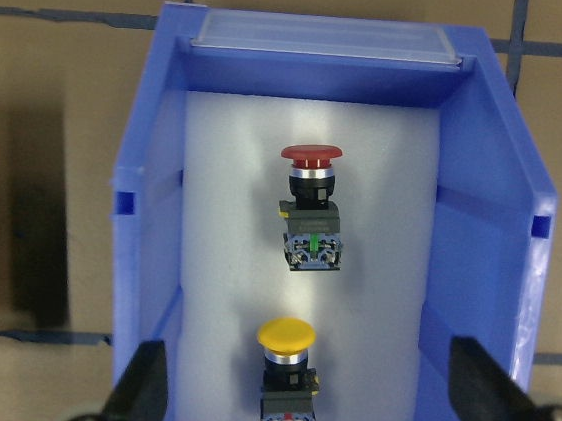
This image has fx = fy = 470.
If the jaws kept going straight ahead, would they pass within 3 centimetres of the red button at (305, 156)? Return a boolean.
false

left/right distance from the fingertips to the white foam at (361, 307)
right: 5.1 centimetres

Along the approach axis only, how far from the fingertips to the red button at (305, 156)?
around 12.5 centimetres

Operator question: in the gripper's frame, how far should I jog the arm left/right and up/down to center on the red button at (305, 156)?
right: 0.8 centimetres, then up: 6.0 centimetres

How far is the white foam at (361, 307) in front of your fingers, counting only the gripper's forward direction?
around 16.4 centimetres

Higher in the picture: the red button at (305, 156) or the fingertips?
the red button at (305, 156)

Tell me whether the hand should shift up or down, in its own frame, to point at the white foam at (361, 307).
down

